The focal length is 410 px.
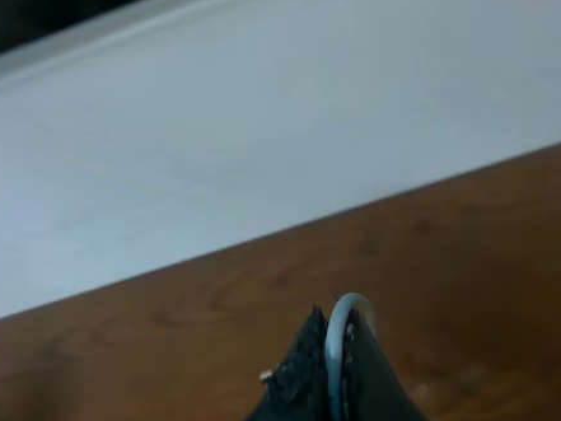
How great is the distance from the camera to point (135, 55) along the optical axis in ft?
1.626

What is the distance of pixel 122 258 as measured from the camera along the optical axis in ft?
2.350

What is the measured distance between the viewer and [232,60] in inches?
19.86

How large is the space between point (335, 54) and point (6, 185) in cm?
48.1

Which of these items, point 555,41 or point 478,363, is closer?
point 478,363

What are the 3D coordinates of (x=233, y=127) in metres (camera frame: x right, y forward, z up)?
(-0.062, 0.566, 0.112)

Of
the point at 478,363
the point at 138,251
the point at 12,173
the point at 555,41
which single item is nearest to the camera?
the point at 478,363

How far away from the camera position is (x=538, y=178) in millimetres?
567

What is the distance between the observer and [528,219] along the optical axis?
1.730 ft

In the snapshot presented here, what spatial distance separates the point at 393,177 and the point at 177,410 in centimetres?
44.2

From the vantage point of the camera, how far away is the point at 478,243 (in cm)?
53.3

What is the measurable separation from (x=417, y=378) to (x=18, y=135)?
0.571m

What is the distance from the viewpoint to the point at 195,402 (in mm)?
535

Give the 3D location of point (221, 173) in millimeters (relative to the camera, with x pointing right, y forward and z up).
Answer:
(-83, 614, 54)

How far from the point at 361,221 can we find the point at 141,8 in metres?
0.410

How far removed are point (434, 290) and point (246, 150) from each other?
1.041ft

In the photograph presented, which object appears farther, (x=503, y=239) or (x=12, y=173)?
(x=12, y=173)

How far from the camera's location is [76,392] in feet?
2.036

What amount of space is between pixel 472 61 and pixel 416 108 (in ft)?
0.306

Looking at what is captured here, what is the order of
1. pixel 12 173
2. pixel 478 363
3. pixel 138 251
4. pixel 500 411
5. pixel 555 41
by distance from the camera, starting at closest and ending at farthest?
pixel 500 411, pixel 478 363, pixel 555 41, pixel 12 173, pixel 138 251

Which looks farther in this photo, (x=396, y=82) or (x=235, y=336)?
(x=235, y=336)

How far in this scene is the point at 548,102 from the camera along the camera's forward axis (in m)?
0.558

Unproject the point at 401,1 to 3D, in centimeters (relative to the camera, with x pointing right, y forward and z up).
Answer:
(14.2, 46.5, 24.5)
